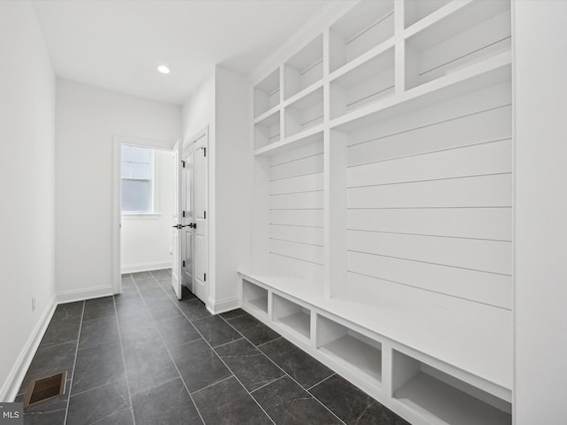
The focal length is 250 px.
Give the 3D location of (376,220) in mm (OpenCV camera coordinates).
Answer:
(727, 63, 2032)

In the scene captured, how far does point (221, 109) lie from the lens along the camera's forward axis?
2.87m

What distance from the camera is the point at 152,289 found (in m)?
3.72

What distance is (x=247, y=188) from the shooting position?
3.07 meters

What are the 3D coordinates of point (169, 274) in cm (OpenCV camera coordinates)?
(-214, 116, 464)

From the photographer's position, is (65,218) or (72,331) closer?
(72,331)

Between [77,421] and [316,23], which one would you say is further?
[316,23]

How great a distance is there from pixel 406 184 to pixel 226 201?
73.4 inches

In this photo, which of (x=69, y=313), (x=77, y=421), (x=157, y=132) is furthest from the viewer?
(x=157, y=132)

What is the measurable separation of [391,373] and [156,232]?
4782mm

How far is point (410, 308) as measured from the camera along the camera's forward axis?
5.91 ft

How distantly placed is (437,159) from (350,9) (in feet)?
4.27

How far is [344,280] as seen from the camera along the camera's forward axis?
2.19 m

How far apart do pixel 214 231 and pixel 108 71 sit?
237cm

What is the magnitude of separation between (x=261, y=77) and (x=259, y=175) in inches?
44.2

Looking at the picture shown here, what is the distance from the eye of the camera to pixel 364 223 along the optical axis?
6.92ft

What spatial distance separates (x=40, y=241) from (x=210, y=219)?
160cm

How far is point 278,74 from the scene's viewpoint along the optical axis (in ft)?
9.16

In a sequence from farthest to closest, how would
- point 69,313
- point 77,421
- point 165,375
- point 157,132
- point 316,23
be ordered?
point 157,132, point 69,313, point 316,23, point 165,375, point 77,421

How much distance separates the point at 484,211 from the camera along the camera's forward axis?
59.1 inches

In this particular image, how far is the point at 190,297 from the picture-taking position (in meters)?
3.40

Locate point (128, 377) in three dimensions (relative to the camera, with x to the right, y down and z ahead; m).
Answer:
(-1.11, 1.17, 1.74)

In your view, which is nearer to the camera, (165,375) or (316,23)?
(165,375)
